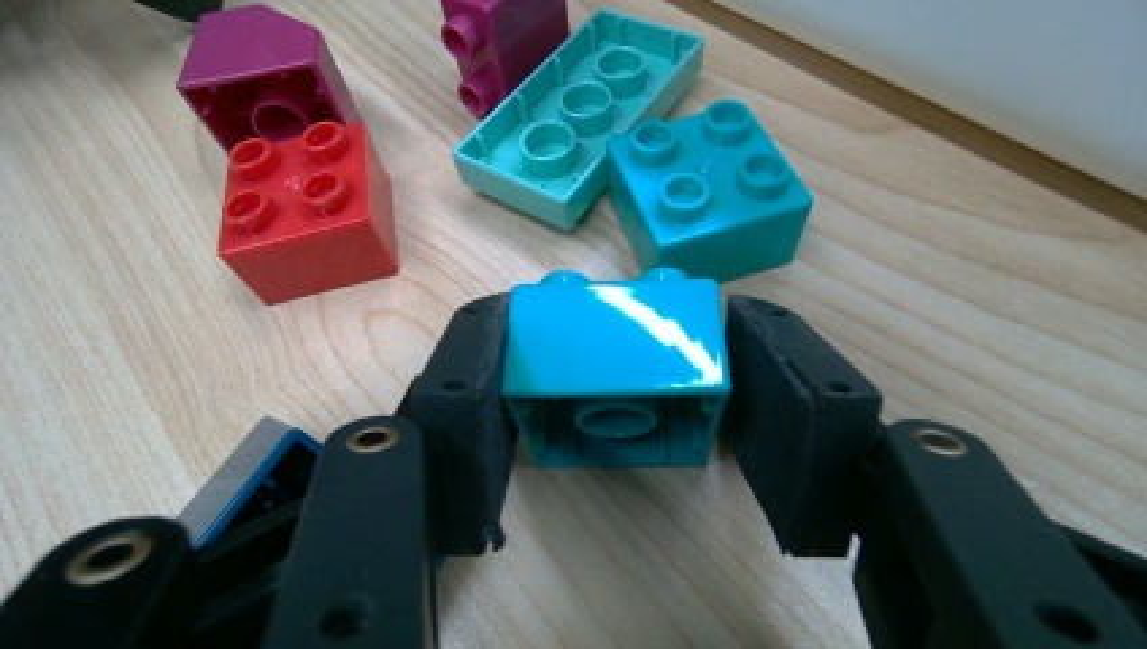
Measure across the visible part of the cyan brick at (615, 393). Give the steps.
Actual span ≈ 3.0 cm
Edge pixels: (615, 282), (615, 466)
Span in the image = 466 - 282 = 184 px
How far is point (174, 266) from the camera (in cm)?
14.3
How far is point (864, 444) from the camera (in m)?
0.069
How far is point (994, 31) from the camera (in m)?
0.114
